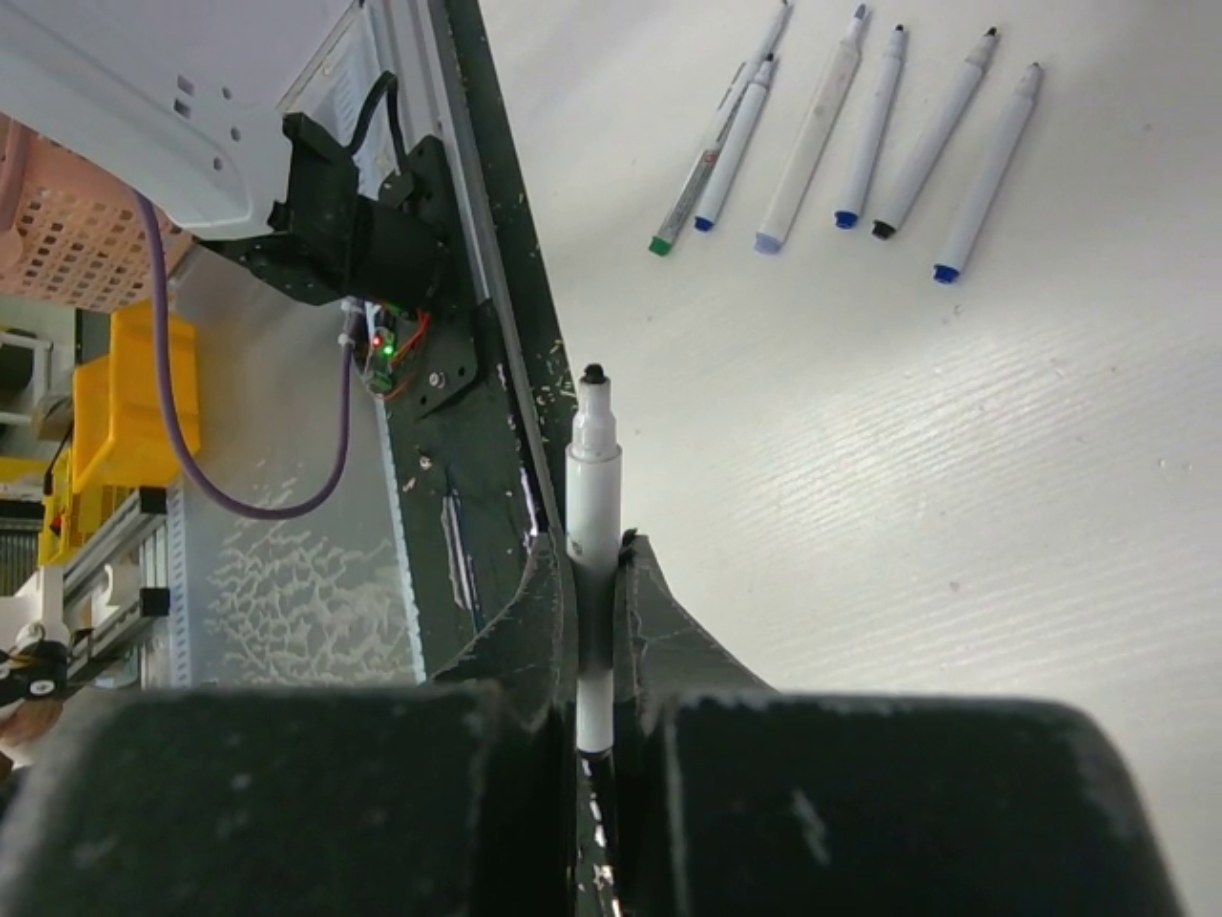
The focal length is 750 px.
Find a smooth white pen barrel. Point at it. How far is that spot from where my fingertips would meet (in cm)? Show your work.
Where the fingertips would meet: at (601, 545), depth: about 14.9 cm
Smooth white pen barrel: at (974, 209), depth: about 28.1 cm
Forward = object depth - fingertip depth = 28.1 - 14.9 = 13.2 cm
Right of the fingertips: about 14.0 cm
Down from the fingertips: about -11.2 cm
Distance = sqrt(forward^2 + right^2 + down^2) = sqrt(13.2^2 + 14.0^2 + (-11.2)^2) = 22.3 cm
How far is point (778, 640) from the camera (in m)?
0.316
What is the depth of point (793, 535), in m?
0.318
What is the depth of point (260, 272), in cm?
41.2
